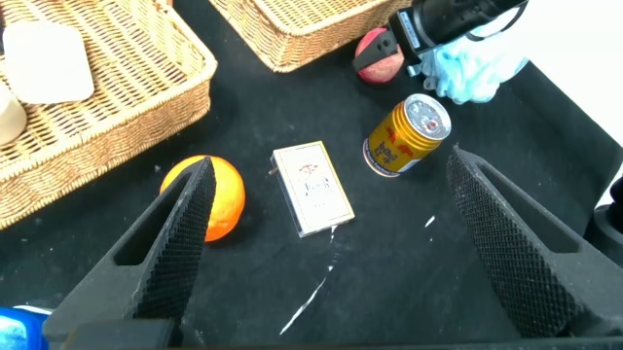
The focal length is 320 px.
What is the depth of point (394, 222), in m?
0.374
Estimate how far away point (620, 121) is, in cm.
60.0
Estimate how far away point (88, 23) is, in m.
0.347
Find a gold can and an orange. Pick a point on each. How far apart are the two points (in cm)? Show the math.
Gold can: at (412, 131), depth ≈ 33.4 cm
Orange: at (228, 205), depth ≈ 25.7 cm
Difference across the image ≈ 19.0 cm
Depth difference = 33.4 - 25.7 = 7.7 cm
Total distance = sqrt(difference across the image^2 + depth difference^2) = sqrt(19.0^2 + 7.7^2) = 20.5 cm
